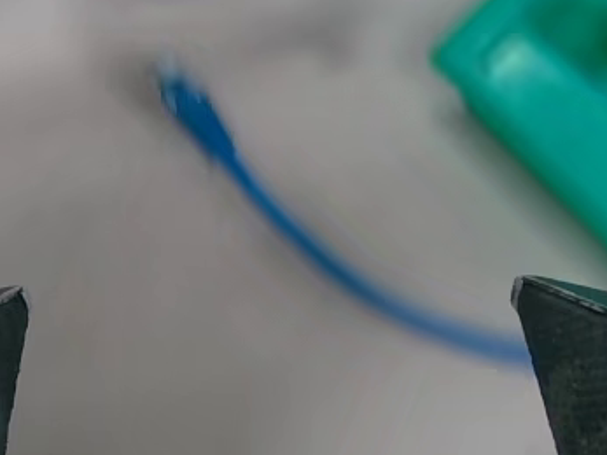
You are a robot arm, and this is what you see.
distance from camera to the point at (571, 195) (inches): 9
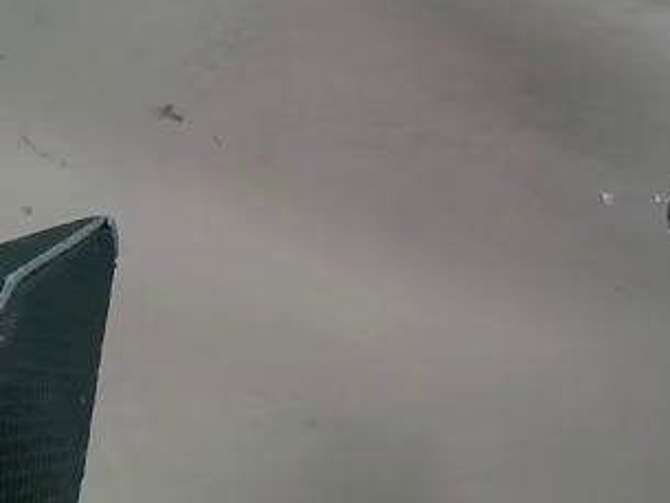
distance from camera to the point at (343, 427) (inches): 6
